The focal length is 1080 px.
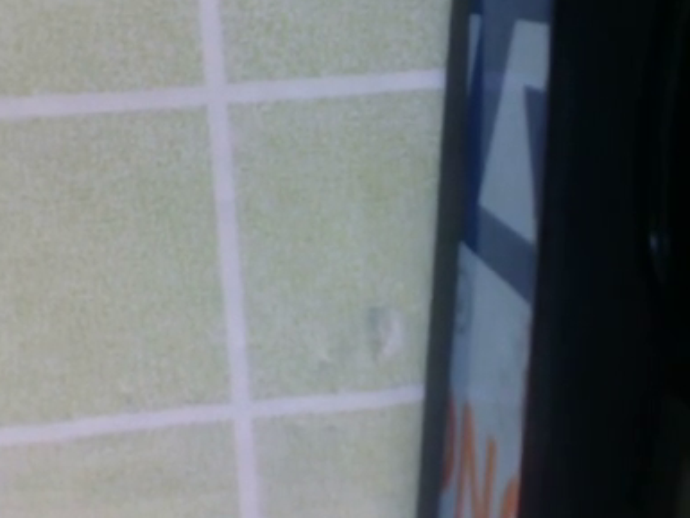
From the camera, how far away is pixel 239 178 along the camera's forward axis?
0.155 metres

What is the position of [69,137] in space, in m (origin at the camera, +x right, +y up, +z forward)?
(-0.038, 0.017, 0.150)

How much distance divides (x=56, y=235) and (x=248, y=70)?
36mm

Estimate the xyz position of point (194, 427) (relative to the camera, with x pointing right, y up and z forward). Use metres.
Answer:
(-0.023, -0.025, 0.164)

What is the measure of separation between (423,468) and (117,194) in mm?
63

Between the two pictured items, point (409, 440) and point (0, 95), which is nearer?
point (0, 95)

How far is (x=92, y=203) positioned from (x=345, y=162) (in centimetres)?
3.6

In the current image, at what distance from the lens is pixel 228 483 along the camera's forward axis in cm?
16.7

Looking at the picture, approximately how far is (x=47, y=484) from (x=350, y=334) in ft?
0.165

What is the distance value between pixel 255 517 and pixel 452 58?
2.99 inches

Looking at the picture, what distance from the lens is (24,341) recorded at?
0.513ft

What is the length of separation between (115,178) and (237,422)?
1.62 inches

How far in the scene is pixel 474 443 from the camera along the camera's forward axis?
155 mm

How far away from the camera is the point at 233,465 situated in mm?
166

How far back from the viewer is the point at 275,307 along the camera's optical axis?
16.1 centimetres

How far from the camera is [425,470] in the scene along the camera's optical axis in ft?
0.559

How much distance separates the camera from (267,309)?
0.527ft

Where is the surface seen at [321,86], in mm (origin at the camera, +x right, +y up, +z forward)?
(-3, 24, 153)

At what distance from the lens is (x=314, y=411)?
16.6 centimetres
